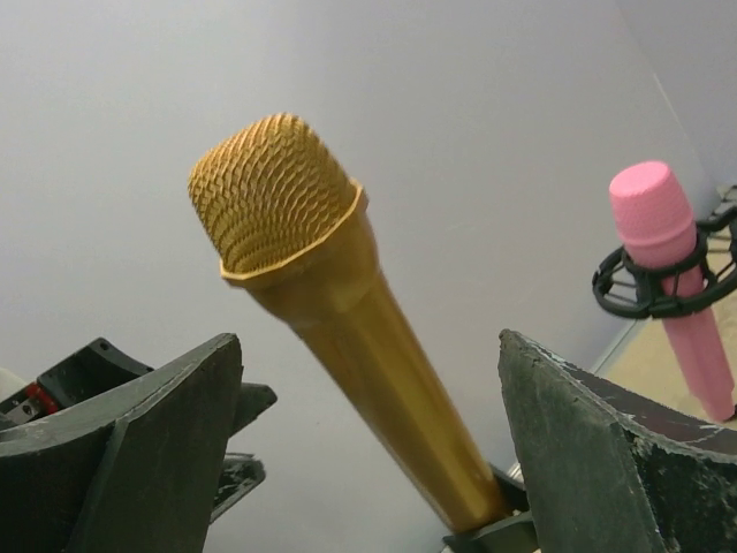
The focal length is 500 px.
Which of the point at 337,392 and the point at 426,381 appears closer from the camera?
the point at 426,381

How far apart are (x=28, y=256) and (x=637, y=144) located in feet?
2.487

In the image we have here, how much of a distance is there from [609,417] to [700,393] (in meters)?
0.382

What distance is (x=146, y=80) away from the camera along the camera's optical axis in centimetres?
48.3

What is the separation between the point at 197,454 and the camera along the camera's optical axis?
10.9cm

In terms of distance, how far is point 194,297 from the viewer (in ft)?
1.714

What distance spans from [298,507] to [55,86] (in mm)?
516

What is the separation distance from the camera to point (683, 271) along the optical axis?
1.040ft

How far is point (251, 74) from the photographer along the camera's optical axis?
515mm

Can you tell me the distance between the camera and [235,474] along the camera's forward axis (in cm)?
22.3

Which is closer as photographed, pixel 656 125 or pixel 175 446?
pixel 175 446

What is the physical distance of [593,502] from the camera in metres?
0.086

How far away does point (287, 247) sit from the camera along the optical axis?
0.134 meters

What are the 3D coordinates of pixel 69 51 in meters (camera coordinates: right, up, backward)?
(-0.275, 0.207, -0.460)

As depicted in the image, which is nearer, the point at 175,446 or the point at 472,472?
the point at 175,446

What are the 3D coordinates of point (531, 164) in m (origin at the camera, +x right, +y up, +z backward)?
(0.211, 0.145, -0.646)

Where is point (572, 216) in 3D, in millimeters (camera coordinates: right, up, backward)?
(279, 82, -680)

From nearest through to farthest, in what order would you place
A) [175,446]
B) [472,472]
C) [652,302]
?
[175,446] → [472,472] → [652,302]

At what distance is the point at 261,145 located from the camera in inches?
5.16

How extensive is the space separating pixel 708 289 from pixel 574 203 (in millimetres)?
385

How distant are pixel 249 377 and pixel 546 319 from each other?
1.323ft

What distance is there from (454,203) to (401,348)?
0.471m

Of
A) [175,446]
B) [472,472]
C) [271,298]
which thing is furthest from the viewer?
[472,472]
